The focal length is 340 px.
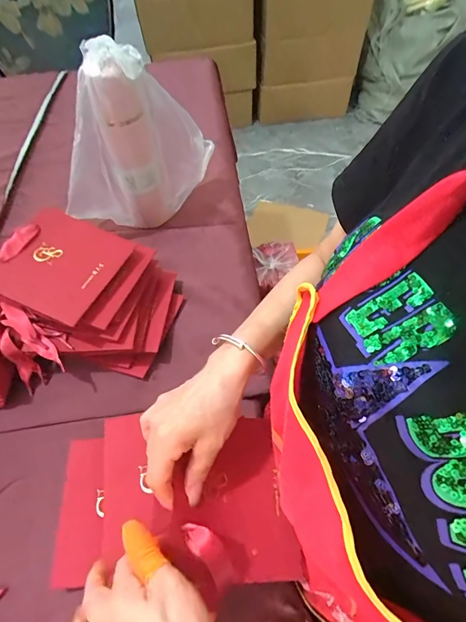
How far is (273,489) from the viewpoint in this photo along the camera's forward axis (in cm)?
34.2

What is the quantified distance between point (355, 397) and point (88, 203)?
20.44 inches

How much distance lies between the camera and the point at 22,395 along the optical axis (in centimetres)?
46.0

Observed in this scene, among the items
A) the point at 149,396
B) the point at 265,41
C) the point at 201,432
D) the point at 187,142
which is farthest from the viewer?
the point at 265,41

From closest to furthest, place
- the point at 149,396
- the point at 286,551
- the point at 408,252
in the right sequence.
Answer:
1. the point at 408,252
2. the point at 286,551
3. the point at 149,396

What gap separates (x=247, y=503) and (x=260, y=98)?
8.299 ft

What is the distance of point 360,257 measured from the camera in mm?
195

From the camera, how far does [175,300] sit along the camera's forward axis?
1.697ft

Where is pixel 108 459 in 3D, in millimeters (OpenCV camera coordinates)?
(-141, 168, 391)

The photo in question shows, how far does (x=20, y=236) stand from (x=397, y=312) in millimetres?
443

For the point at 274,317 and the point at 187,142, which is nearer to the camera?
the point at 274,317

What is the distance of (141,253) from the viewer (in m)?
0.47

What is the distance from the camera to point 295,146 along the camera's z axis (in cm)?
241.0

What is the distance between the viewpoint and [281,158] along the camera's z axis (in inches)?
89.86

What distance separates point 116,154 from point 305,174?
1883mm

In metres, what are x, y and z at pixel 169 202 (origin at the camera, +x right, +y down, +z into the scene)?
(-0.118, -0.203, 0.646)

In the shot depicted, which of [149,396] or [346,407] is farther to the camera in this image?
[149,396]

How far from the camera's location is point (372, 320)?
188mm

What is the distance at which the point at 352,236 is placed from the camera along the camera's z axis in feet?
0.76

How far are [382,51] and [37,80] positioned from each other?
221.2 cm

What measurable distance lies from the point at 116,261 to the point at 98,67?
0.23 m

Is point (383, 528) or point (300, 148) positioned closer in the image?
point (383, 528)

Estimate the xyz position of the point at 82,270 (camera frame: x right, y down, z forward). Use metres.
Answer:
(-0.188, -0.051, 0.430)
